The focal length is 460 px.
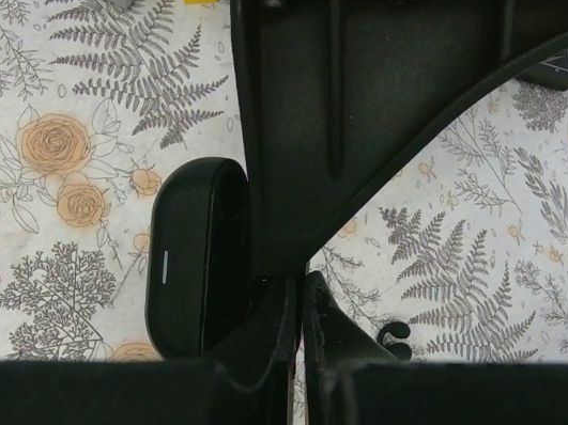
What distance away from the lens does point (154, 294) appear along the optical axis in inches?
5.42

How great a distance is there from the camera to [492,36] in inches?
4.14

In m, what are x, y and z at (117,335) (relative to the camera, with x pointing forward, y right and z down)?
(0.265, -0.095, 0.070)

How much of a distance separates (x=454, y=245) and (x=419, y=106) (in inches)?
9.72

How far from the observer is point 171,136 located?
0.305 meters

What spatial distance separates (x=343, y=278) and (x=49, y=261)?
179 mm

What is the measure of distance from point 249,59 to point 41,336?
217mm

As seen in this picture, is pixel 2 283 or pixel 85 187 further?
pixel 85 187

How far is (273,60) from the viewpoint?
0.116m

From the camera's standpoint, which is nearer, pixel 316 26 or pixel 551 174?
pixel 316 26

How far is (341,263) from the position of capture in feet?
1.021

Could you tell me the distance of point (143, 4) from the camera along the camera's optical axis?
12.83 inches

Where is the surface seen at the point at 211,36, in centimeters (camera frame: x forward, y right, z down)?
(33.3, -5.1, -12.4)

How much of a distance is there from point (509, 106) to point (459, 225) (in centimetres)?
12.6

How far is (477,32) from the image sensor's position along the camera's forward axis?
0.348ft

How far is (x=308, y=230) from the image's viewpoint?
13.2 centimetres

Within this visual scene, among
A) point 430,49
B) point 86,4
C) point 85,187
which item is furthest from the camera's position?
point 86,4

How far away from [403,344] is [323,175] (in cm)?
20.8

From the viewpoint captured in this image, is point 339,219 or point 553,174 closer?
point 339,219

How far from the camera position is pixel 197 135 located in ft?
1.017

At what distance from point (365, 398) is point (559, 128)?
44.6 cm

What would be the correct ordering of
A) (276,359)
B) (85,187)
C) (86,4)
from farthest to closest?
1. (86,4)
2. (85,187)
3. (276,359)

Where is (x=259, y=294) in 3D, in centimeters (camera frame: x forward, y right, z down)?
(14.6, -0.8, 2.6)
